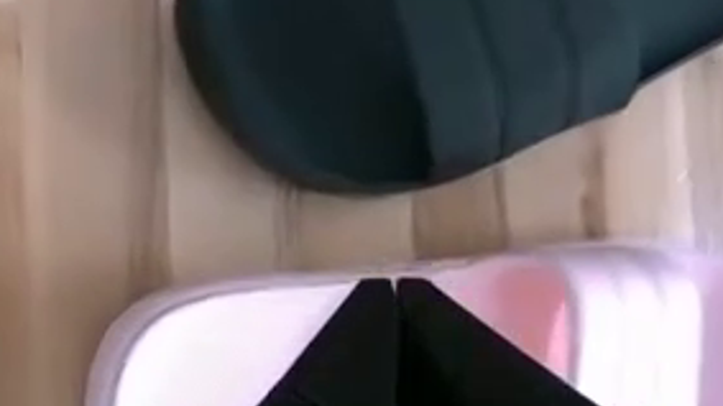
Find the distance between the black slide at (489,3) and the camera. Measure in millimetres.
roughly 256 millimetres
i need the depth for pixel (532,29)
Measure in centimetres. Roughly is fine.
roughly 26 centimetres
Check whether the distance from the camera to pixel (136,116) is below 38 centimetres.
yes
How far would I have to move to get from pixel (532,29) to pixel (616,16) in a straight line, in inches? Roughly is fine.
roughly 1 inch
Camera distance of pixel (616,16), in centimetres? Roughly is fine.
roughly 26 centimetres
